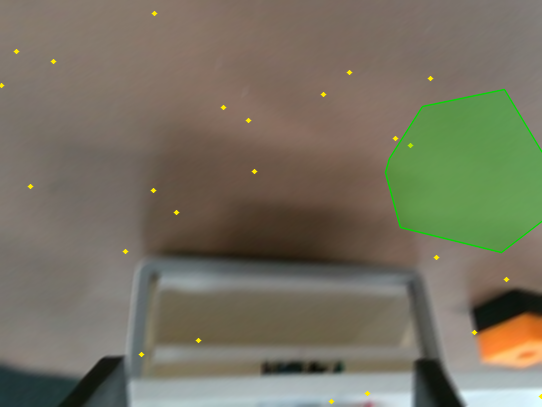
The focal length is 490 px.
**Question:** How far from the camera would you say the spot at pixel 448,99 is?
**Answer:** 29.7 centimetres

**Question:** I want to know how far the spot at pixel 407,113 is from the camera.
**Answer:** 30.8 centimetres

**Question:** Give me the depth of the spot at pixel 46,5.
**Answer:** 24.6 centimetres

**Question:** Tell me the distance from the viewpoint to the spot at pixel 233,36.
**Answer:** 26.1 centimetres

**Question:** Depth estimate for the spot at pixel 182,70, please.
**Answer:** 28.0 centimetres

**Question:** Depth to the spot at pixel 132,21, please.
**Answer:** 25.4 centimetres

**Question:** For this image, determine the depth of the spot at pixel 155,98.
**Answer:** 29.8 centimetres

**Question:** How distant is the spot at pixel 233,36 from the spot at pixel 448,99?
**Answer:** 13.8 centimetres

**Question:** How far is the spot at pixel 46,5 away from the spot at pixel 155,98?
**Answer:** 7.5 centimetres

